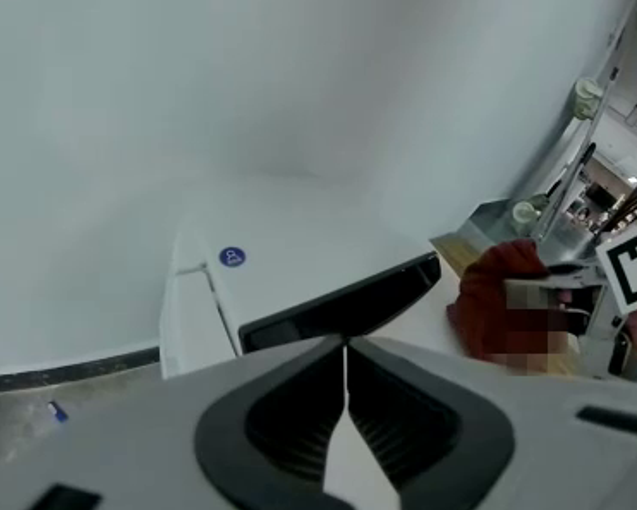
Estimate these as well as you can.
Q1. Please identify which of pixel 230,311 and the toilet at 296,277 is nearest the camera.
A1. pixel 230,311

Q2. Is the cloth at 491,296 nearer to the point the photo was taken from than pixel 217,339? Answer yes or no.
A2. no

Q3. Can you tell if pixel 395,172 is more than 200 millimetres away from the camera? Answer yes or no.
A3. yes

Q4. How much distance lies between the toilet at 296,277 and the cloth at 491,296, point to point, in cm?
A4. roughly 23.2 centimetres

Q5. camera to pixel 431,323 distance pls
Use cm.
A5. roughly 29.5 centimetres

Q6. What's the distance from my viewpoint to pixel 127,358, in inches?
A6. roughly 19.7 inches

